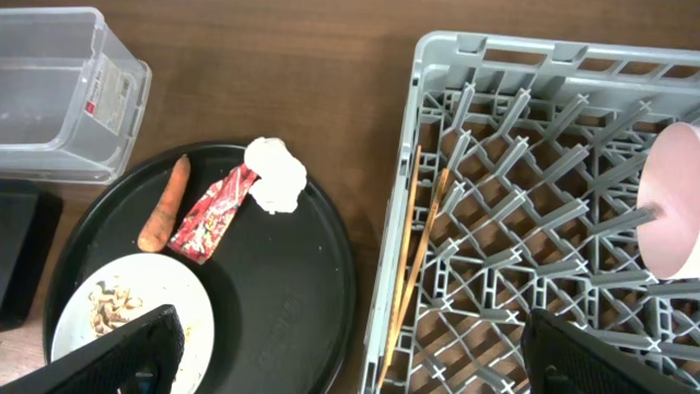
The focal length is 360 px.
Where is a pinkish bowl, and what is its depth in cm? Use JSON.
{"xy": [676, 213], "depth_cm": 26.8}
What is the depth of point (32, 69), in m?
0.539
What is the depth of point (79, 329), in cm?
39.6
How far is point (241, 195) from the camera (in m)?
0.427
